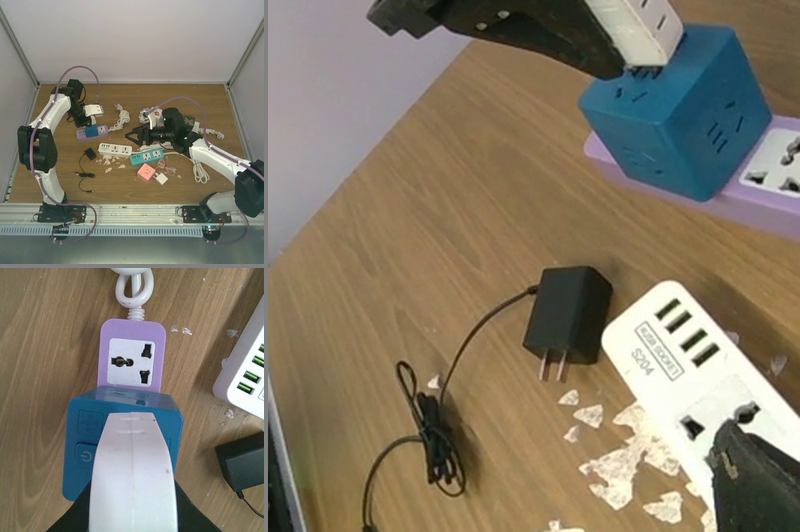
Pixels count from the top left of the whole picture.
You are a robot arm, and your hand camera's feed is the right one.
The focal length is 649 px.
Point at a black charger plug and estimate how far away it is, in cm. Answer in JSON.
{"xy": [567, 318], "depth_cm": 34.4}
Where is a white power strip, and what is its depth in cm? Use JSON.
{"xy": [700, 367], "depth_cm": 27.9}
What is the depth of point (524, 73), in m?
0.539
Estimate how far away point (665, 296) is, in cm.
30.8
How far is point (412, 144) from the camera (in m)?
0.597
